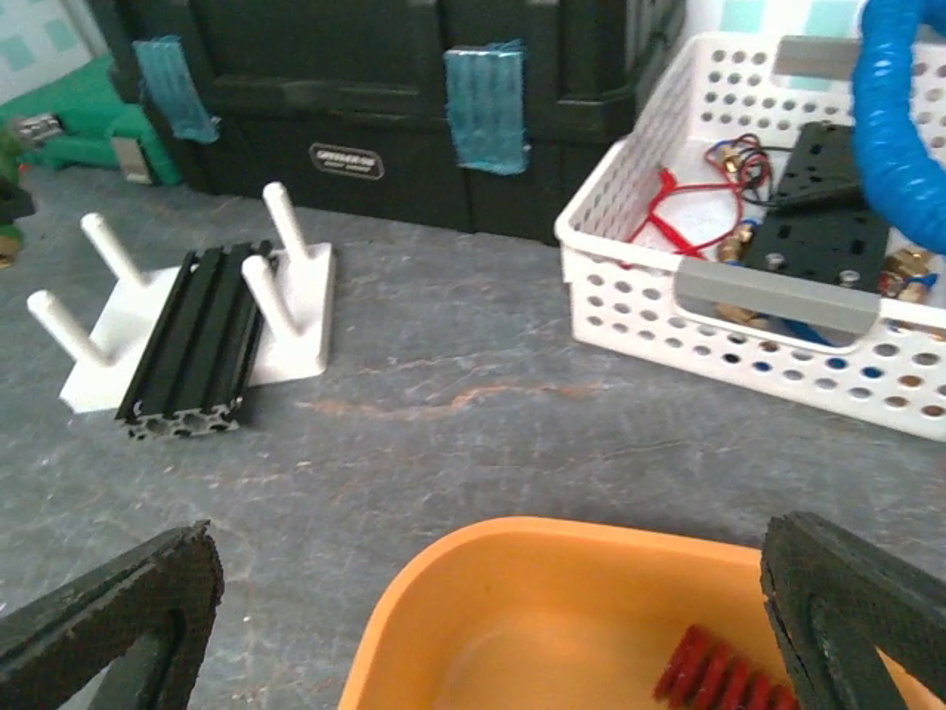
<question>To point my fingers straight at the red spring located at column 704, row 676, up or down in my image? Return JSON.</question>
<answer>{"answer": "down"}</answer>
<question>Closer to the TCP: the blue hose located at column 905, row 184 or the orange tray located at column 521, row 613? Return JSON.</question>
<answer>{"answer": "orange tray"}</answer>
<question>Need to know: does aligning with the red spring located at column 704, row 676 require a leftward move of the jaws? Return JSON.</question>
<answer>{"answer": false}</answer>
<question>Let me know the depth of the red spring located at column 704, row 676. Report lengths in inches. Return JSON.</question>
<answer>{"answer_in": 7.6}</answer>
